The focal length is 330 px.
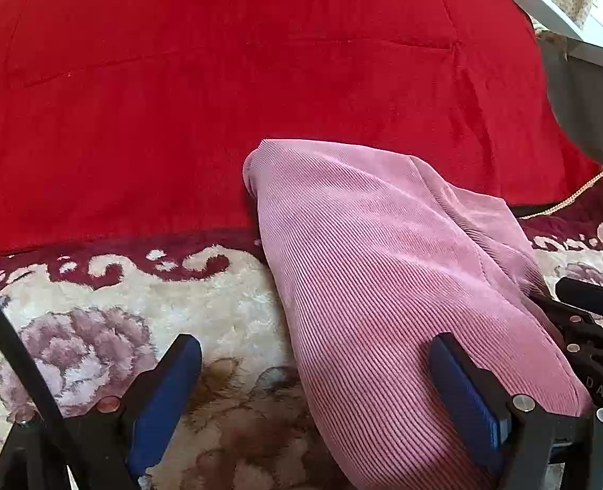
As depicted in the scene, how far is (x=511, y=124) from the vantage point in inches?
18.08

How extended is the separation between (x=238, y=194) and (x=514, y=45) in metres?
0.64

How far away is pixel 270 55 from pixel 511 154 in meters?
0.42

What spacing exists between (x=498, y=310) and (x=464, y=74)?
1.599 feet

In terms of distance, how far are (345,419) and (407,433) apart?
25 mm

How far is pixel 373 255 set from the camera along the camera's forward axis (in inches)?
6.25

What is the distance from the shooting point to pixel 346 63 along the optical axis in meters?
0.42

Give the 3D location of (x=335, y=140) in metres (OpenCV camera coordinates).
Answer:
(0.045, -0.141, 0.418)

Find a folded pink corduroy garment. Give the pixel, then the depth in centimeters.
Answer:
(393, 299), 13.5 centimeters

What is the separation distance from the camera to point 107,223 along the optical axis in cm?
35.4

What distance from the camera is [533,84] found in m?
0.48

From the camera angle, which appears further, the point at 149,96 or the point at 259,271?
the point at 149,96

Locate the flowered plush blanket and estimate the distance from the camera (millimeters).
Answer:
(66, 352), 175 millimeters

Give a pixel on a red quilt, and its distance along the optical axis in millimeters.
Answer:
(235, 87), 395 millimeters

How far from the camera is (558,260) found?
29.9 cm

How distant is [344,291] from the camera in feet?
0.48

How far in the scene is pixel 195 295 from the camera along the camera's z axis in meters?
0.24

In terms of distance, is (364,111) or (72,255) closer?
(72,255)

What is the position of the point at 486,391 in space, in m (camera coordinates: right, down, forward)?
(0.053, 0.042, 0.075)

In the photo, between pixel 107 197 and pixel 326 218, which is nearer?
pixel 326 218
